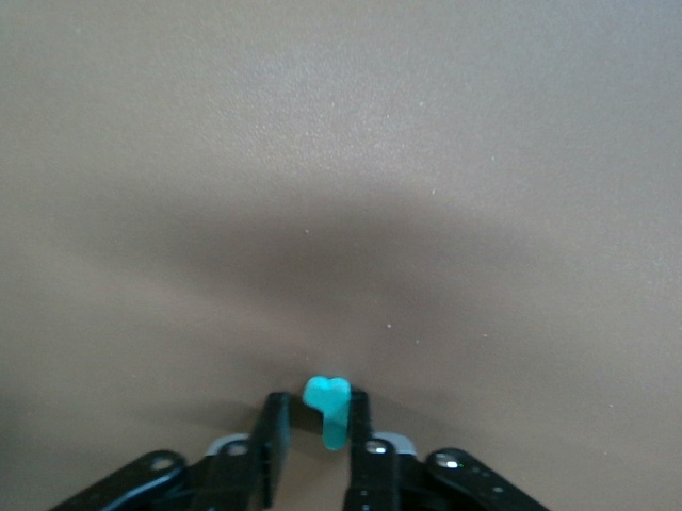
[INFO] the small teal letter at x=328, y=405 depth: 14.8 cm.
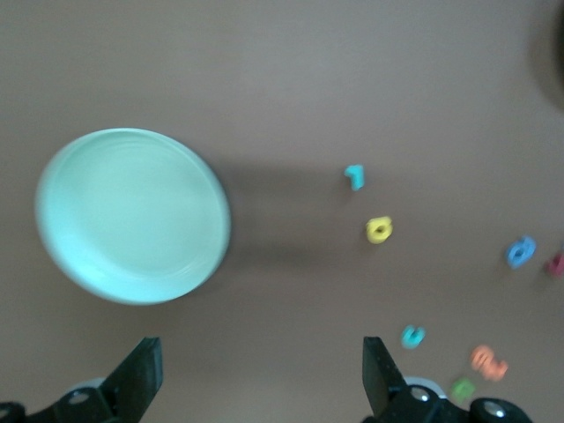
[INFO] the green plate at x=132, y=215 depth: 38.5 cm.
